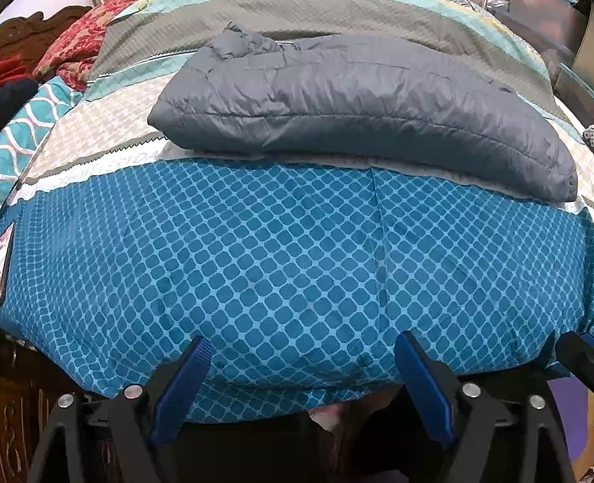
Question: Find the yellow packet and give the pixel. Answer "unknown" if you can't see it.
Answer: unknown

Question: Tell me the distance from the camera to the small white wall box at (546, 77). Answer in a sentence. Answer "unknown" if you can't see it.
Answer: unknown

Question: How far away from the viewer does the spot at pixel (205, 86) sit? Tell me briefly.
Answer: Depth: 0.200 metres.

